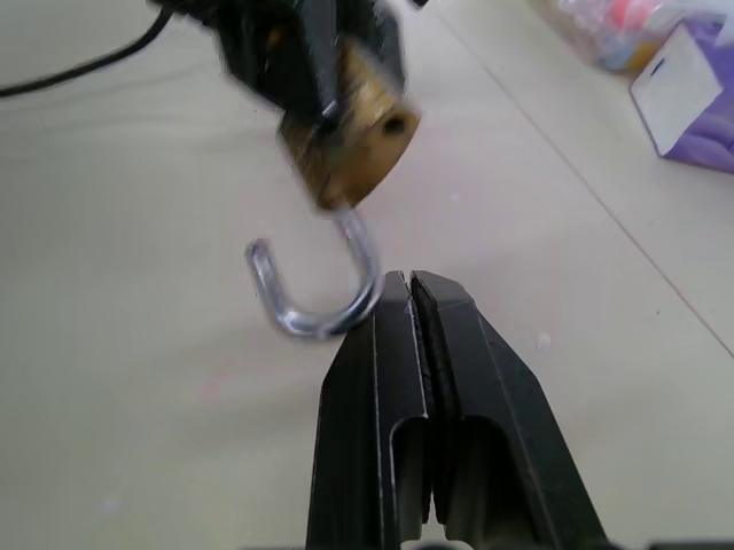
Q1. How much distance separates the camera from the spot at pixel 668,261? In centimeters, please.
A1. 26.7 cm

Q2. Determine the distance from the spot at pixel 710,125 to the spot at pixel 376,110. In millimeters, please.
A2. 313 mm

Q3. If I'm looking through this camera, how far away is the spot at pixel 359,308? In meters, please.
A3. 0.077 m

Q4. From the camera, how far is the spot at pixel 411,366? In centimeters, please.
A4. 6.6 cm

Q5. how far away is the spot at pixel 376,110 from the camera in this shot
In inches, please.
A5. 3.6 in

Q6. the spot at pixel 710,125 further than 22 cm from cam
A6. yes

